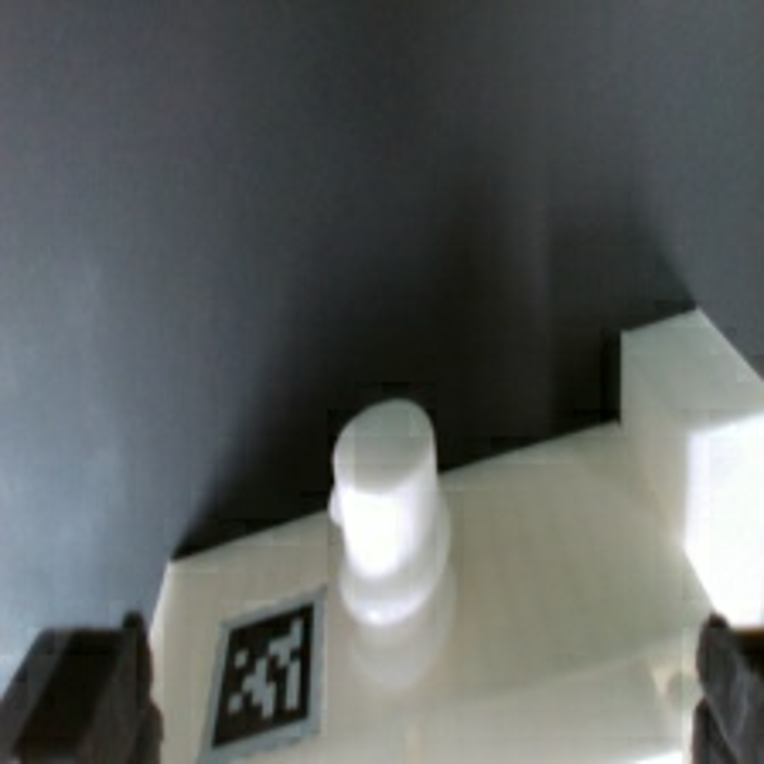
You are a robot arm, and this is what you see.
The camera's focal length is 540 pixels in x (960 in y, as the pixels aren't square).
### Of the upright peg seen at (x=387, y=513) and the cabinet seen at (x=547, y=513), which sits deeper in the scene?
cabinet

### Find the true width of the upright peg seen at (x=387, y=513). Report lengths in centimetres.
2.1

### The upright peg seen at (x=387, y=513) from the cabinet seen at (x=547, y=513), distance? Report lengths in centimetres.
4.8

